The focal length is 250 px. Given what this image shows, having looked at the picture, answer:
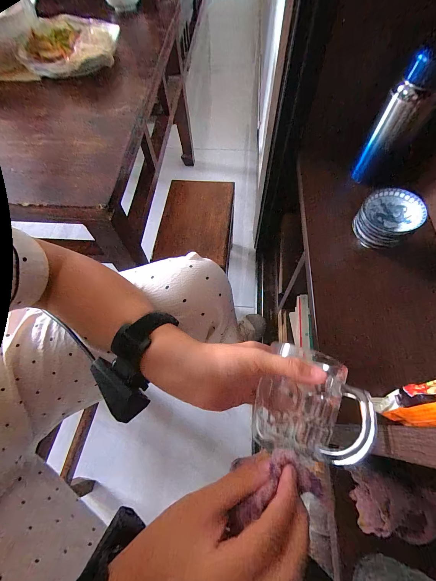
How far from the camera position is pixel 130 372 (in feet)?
0.802

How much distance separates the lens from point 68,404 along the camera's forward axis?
35.9 centimetres

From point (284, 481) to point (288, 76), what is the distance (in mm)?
587

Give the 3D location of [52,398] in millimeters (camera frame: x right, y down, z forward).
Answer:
(-227, 149, 339)

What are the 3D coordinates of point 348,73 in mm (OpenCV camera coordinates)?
(211, -350, 397)

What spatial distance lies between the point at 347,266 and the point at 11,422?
0.637 m

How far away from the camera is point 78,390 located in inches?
13.65

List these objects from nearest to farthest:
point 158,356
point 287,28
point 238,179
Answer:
point 158,356 → point 287,28 → point 238,179

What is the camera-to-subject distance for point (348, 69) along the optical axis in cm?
38.9

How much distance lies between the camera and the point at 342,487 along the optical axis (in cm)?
45.9

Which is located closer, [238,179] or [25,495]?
[25,495]

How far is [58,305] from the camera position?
0.277m

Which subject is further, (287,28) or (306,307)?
(306,307)

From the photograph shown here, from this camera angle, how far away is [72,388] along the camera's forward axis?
0.341 meters

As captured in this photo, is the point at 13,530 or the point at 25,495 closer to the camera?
the point at 13,530

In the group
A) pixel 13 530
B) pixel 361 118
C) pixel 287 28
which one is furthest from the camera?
pixel 361 118

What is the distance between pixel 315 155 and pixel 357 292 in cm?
33.3

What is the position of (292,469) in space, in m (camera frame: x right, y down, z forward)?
(0.053, 0.128, 0.176)

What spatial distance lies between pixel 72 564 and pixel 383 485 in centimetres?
34.1

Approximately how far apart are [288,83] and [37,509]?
0.760m

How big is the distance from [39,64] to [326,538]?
1.076 m

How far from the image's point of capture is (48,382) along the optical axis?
13.00 inches

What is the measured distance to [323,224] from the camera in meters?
0.656
